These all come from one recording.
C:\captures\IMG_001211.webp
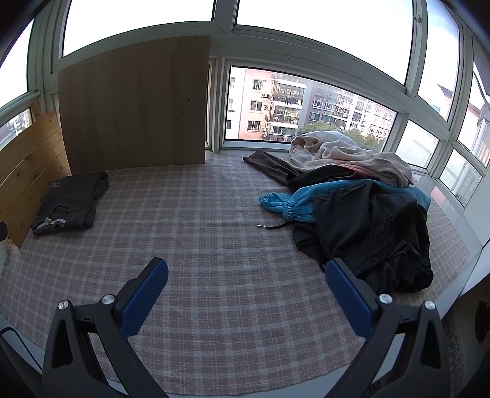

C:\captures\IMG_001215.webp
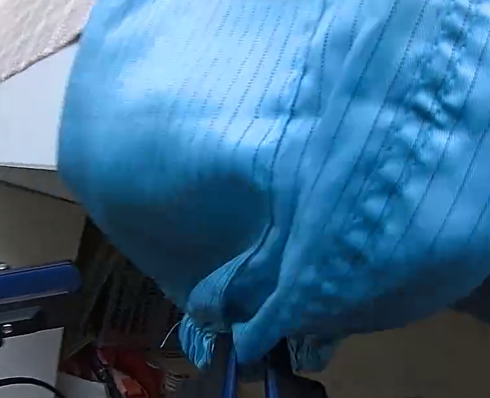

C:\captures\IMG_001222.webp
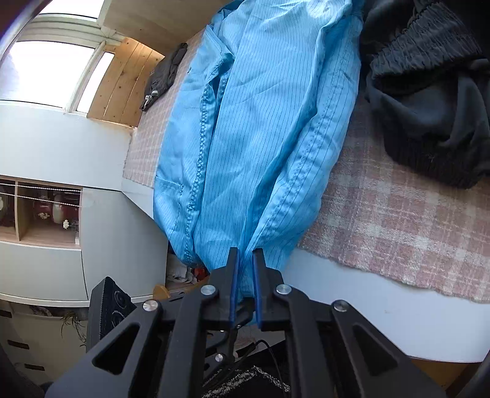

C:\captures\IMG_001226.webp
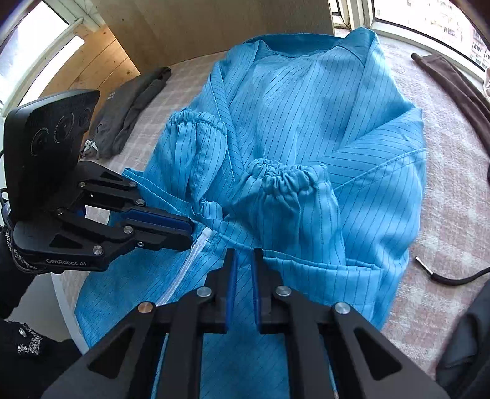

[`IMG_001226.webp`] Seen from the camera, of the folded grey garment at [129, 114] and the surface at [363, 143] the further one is the folded grey garment at [129, 114].
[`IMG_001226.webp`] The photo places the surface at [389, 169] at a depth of 93 millimeters.
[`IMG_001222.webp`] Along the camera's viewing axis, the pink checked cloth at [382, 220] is 141 millimeters out.
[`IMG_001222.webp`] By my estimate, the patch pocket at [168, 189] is 372 millimeters from the camera.
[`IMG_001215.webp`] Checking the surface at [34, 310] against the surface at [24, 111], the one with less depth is the surface at [34, 310].
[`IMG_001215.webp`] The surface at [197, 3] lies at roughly 127 millimeters from the camera.
